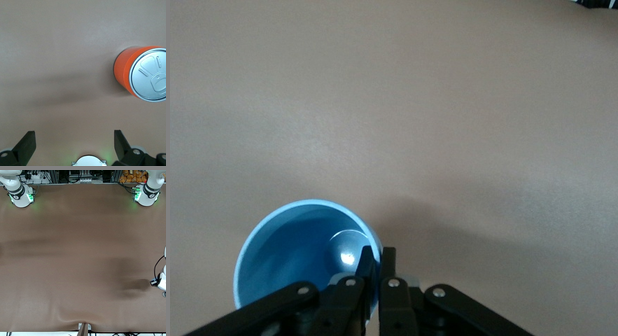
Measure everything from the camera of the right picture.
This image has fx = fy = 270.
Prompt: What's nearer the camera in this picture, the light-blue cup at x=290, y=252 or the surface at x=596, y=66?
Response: light-blue cup at x=290, y=252

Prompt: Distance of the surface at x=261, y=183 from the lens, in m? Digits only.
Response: 0.313

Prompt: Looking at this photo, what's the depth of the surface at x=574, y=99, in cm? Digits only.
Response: 29.2

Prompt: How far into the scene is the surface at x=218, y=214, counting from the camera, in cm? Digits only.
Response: 31.7

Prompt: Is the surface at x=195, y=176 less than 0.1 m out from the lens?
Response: Nope

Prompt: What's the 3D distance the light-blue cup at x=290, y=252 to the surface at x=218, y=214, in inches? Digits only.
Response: 7.1

